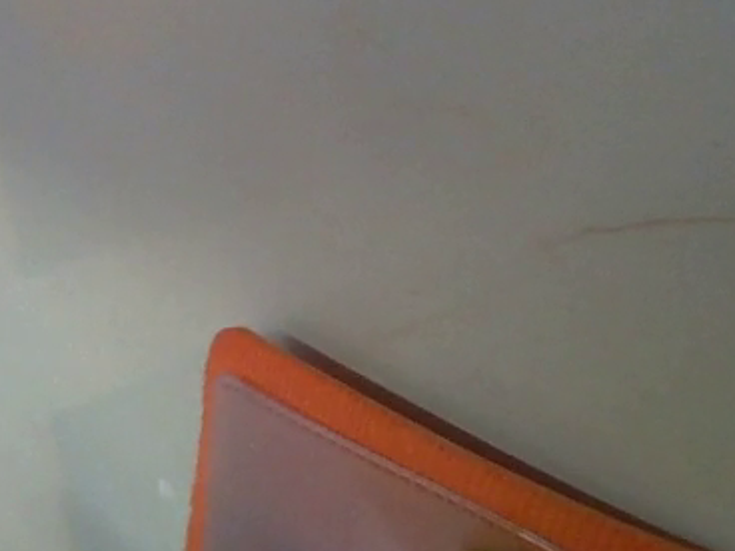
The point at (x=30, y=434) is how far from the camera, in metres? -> 0.243
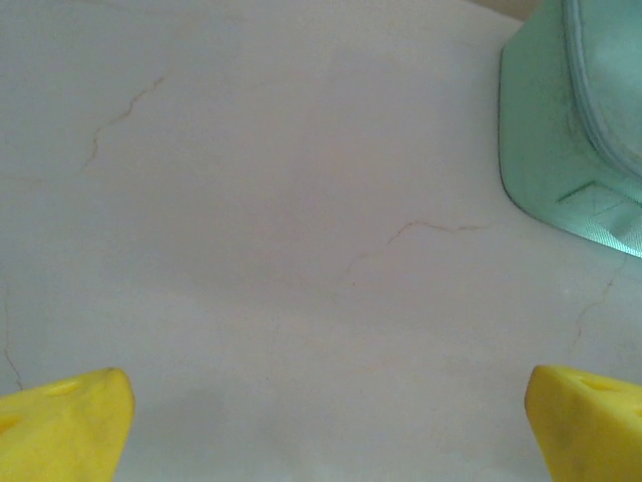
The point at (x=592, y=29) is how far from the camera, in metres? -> 0.303
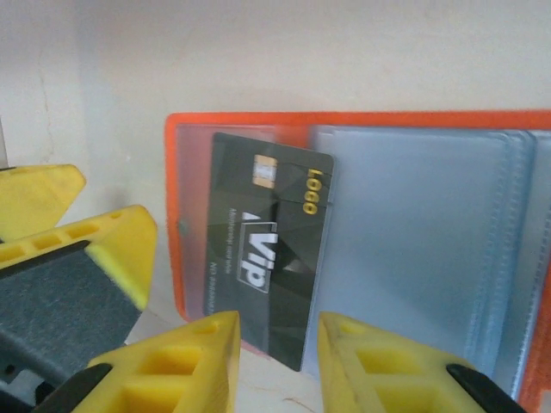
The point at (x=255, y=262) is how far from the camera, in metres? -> 0.147
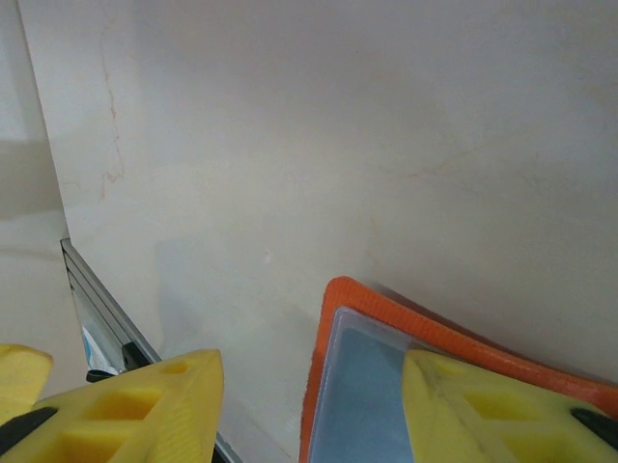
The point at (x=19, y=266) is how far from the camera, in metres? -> 0.475
